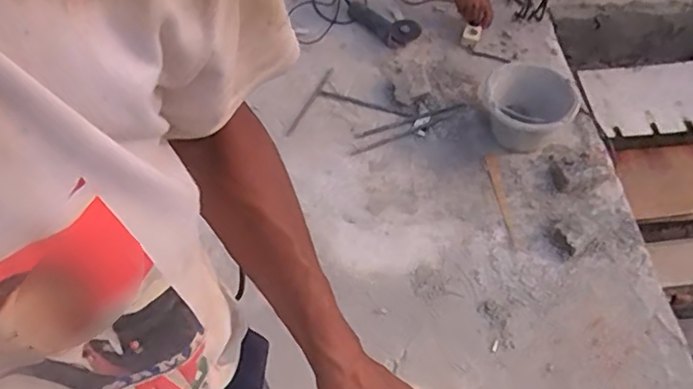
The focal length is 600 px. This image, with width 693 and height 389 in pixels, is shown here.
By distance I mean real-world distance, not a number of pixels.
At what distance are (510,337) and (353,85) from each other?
905mm

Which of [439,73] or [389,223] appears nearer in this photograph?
[389,223]

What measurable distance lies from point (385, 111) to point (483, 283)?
2.034ft

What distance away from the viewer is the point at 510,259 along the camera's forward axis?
1541 mm

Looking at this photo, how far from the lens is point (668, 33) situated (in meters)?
2.142

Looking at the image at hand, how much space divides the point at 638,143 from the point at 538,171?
540mm

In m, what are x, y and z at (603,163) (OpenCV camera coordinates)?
(0.719, -0.086, 1.670)

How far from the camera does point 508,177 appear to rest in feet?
5.541

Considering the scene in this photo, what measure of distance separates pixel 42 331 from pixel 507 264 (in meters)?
1.379

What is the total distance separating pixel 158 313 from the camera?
1.068 ft

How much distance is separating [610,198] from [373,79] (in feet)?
2.571

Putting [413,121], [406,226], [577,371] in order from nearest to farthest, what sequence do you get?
[577,371]
[406,226]
[413,121]

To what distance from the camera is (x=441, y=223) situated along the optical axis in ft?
5.217

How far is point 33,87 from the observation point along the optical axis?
199mm

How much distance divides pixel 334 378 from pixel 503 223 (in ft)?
4.081

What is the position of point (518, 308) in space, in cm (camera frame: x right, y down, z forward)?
(42.0, 27.9, 145.8)

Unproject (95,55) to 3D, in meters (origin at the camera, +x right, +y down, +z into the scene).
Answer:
(-0.091, -0.050, 0.216)

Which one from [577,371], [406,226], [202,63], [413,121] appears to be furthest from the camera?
[413,121]

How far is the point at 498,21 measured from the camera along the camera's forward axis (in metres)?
2.115

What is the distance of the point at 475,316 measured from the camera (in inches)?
57.34

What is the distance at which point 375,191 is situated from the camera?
65.39 inches

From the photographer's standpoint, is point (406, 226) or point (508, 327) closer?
point (508, 327)

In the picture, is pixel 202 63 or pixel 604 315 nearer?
pixel 202 63
